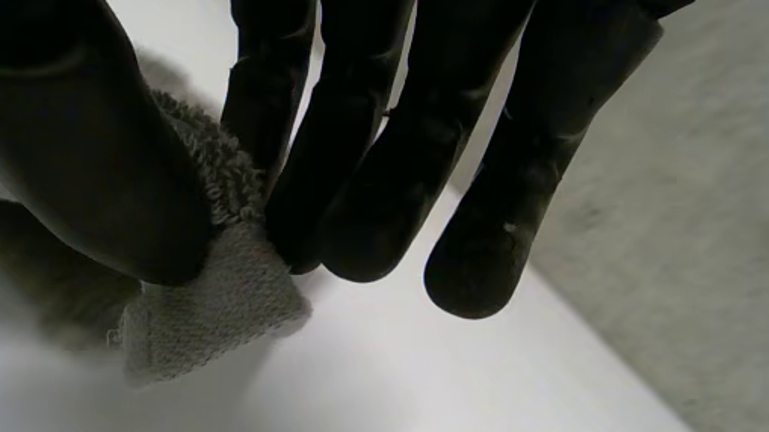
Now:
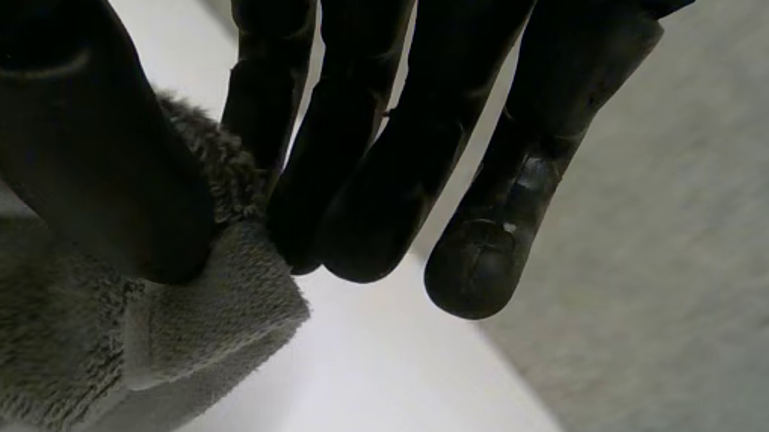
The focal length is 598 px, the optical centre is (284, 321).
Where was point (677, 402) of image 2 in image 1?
out of view
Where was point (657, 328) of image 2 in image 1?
out of view
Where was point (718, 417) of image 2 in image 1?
out of view
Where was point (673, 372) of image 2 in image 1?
out of view
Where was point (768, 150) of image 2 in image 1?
out of view
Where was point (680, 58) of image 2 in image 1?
out of view
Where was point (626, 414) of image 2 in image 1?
out of view
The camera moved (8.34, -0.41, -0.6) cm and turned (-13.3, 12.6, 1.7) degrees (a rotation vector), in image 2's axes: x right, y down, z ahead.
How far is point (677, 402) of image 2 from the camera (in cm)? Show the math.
Same point in image 1: out of view, so can't triangulate
Depth by eye ≈ 57.5 cm
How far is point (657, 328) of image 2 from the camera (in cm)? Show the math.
Same point in image 1: out of view, so can't triangulate
Depth by eye ≈ 56.0 cm
